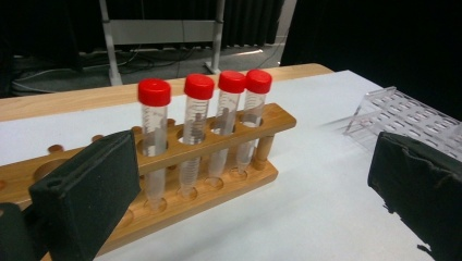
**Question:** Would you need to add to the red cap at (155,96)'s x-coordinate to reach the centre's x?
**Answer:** yes

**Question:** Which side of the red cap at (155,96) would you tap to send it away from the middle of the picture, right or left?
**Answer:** right

